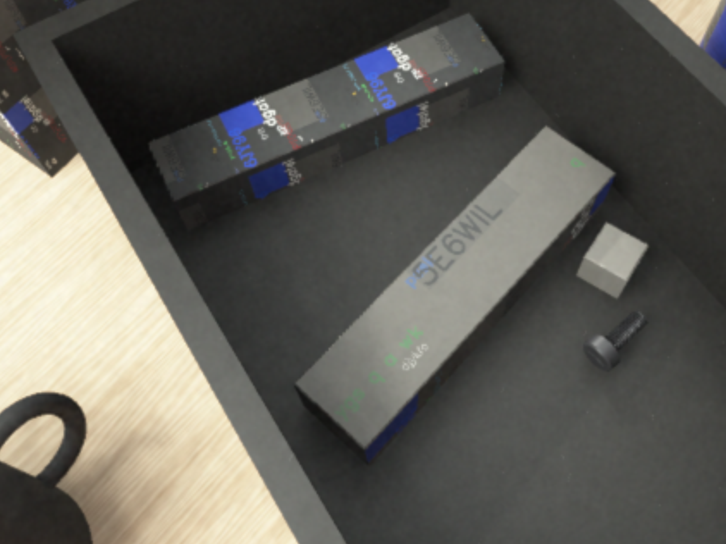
Of the surface at x=222, y=365 and the surface at x=391, y=474, the one sitting further away is the surface at x=391, y=474.
Of the surface at x=420, y=209 and the surface at x=47, y=532, the one sitting further away is the surface at x=420, y=209.
Of the surface at x=393, y=185 and the surface at x=329, y=429, the one sitting further away is the surface at x=393, y=185.
The box @ x=327, y=119 and the surface at x=398, y=100 are 4.2 centimeters apart.
The z-distance from the camera to the box @ x=327, y=119 is 44.7 centimeters.
The surface at x=398, y=100 appears at a camera distance of 45.0 centimeters.
